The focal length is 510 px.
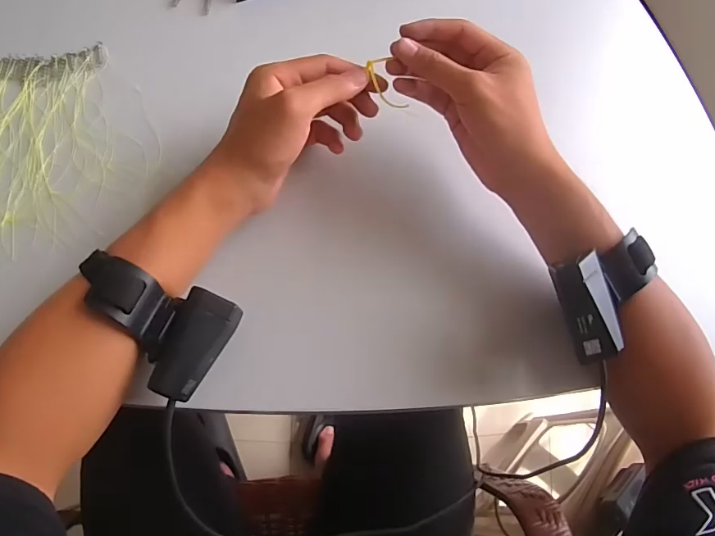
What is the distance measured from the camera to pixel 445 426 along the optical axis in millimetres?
546

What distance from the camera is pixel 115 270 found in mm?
268

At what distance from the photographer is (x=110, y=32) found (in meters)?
0.423

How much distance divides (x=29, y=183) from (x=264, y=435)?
2.485 ft

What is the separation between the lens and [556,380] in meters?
0.352

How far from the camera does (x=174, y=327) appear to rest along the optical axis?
0.279 m

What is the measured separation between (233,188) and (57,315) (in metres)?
0.136

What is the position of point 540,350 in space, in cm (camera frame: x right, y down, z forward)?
(13.8, 6.3, 35.8)

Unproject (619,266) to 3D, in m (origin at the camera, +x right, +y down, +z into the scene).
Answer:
(0.174, 0.003, 0.302)

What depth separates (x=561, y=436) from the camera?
111.5cm

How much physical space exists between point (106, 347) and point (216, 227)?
0.107m

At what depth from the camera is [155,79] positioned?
0.410 meters

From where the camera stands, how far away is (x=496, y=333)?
1.193ft

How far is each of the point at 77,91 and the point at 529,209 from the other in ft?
1.321

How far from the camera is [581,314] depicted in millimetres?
290

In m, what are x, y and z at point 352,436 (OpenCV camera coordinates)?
(-0.001, 0.197, 0.567)
